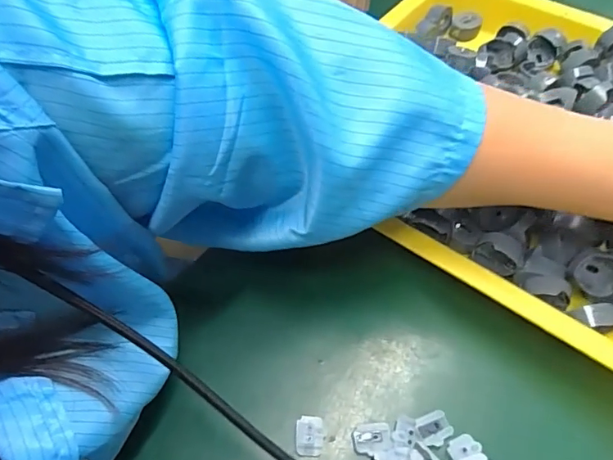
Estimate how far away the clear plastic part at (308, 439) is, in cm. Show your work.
Endpoints: (310, 416), (310, 457)
Actual size ≈ 2.4 cm
Apparent size = 457 - 416 = 41 px
Focal length ≈ 470 px
Distance from the camera = focal length × actual size / apparent size = 470 × 2.4 / 41 = 27.5 cm
